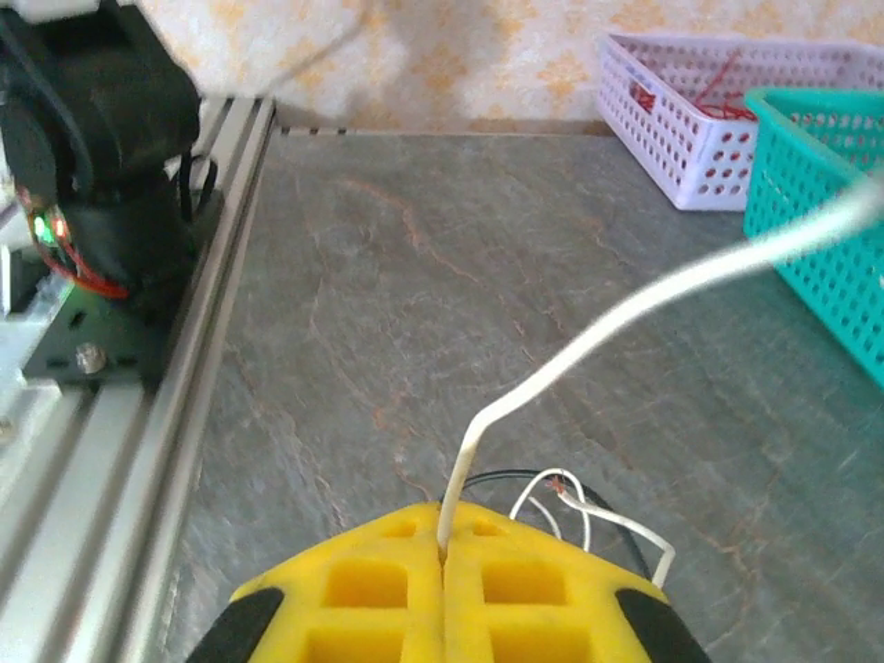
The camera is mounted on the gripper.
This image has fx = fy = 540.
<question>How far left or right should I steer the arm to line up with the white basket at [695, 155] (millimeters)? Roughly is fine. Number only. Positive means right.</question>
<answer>198</answer>
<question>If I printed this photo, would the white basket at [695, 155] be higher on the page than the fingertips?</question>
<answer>yes</answer>
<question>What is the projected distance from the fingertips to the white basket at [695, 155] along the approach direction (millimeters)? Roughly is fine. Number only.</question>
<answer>377</answer>
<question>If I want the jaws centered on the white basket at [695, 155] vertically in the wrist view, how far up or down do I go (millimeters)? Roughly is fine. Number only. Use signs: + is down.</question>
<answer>-8</answer>
